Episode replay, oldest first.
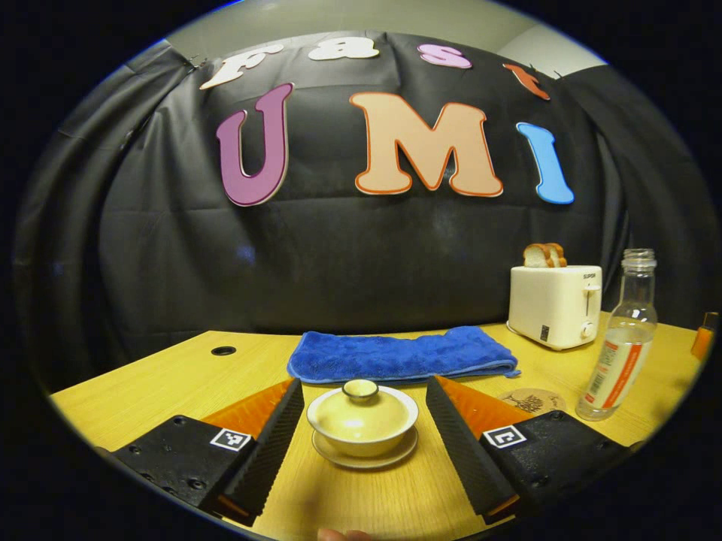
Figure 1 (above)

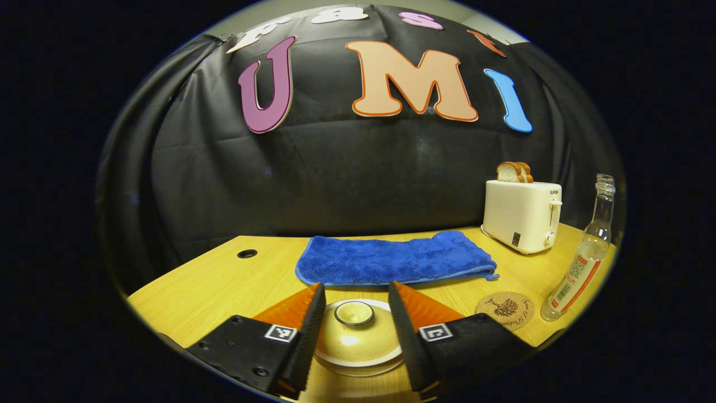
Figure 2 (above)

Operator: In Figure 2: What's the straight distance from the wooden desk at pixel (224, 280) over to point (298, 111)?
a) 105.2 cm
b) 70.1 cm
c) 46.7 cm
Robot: c
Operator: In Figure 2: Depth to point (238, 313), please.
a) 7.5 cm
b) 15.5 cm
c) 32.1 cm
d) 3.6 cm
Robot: b
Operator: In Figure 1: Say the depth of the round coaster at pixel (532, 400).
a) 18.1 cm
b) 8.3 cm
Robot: a
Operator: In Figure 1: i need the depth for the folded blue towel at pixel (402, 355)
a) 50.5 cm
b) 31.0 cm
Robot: b
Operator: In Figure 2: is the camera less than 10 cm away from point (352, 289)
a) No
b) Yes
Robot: a
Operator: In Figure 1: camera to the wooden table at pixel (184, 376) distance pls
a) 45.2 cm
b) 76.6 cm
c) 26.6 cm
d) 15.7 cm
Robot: c
